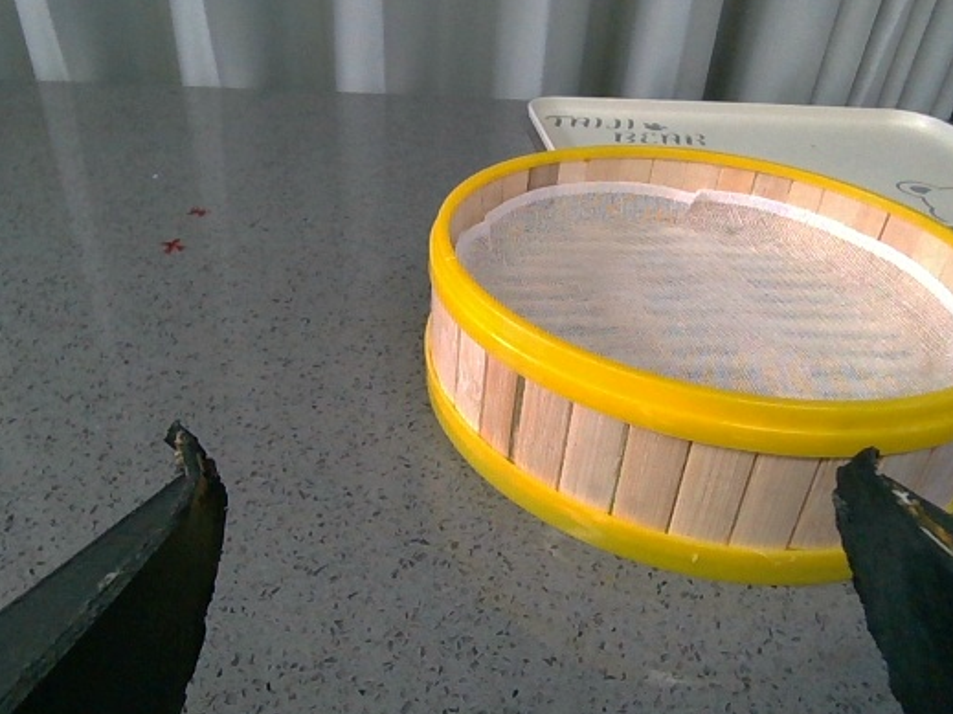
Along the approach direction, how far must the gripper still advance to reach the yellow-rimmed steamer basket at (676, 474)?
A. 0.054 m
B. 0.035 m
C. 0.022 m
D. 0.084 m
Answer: D
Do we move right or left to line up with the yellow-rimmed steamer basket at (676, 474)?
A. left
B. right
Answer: B
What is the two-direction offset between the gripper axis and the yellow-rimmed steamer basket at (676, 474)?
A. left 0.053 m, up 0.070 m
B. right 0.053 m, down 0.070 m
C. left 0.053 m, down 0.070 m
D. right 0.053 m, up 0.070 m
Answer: B
